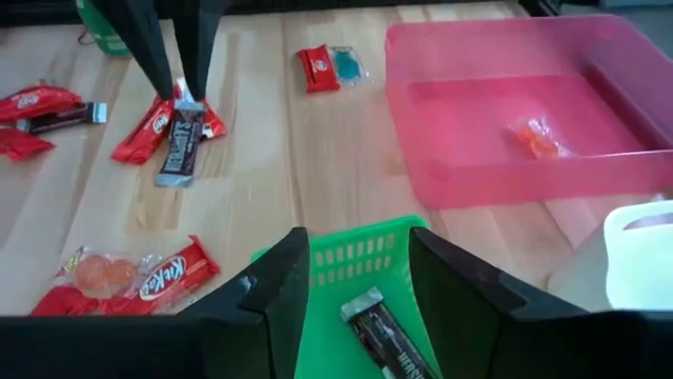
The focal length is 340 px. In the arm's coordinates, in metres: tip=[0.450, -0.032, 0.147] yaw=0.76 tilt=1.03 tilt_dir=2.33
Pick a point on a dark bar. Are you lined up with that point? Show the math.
Dark bar: pixel (381, 328)
Where the gripper would land if it went straight down: (352, 356)
Offset right in the image ≈ 0.019 m
Offset up in the image ≈ 0.015 m
Image right, in the arm's axes = (cos(yaw), sin(yaw)) = (cos(0.76), sin(0.76)) = (0.725, 0.689)
Image up, in the arm's axes = (-sin(yaw), cos(yaw)) = (-0.689, 0.725)
Move = offset right * image right + offset up * image up = 0.019 * (0.725, 0.689) + 0.015 * (-0.689, 0.725) = (0.003, 0.024) m
New position = tip + move = (0.450, -0.032) + (0.003, 0.024) = (0.453, -0.008) m
Length of the move = sqrt(0.003^2 + 0.024^2) = 0.024 m
Lined up (within 0.02 m)? 0.024 >= 0.02, so no
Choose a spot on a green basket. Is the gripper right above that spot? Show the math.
Green basket: pixel (339, 261)
Where the gripper would land if it went straight down: (352, 356)
Offset right in the image ≈ -0.009 m
Offset up in the image ≈ 0.051 m
Image right, in the arm's axes = (cos(yaw), sin(yaw)) = (cos(0.76), sin(0.76)) = (0.725, 0.689)
Image up, in the arm's axes = (-sin(yaw), cos(yaw)) = (-0.689, 0.725)
Move = offset right * image right + offset up * image up = -0.009 * (0.725, 0.689) + 0.051 * (-0.689, 0.725) = (-0.042, 0.031) m
New position = tip + move = (0.450, -0.032) + (-0.042, 0.031) = (0.408, -0.001) m
Length of the move = sqrt((-0.042)^2 + 0.031^2) = 0.052 m
Lined up (within 0.02 m)? 0.052 >= 0.02, so no
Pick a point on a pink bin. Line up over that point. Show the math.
Pink bin: pixel (505, 117)
Where the gripper would land if it went straight down: (352, 356)
Offset right in the image ≈ 0.168 m
Offset up in the image ≈ 0.229 m
Image right, in the arm's axes = (cos(yaw), sin(yaw)) = (cos(0.76), sin(0.76)) = (0.725, 0.689)
Image up, in the arm's axes = (-sin(yaw), cos(yaw)) = (-0.689, 0.725)
Move = offset right * image right + offset up * image up = 0.168 * (0.725, 0.689) + 0.229 * (-0.689, 0.725) = (-0.036, 0.282) m
New position = tip + move = (0.450, -0.032) + (-0.036, 0.282) = (0.414, 0.250) m
Length of the move = sqrt((-0.036)^2 + 0.282^2) = 0.284 m
Lined up before moving (within 0.02 m)? 0.284 >= 0.02, so no
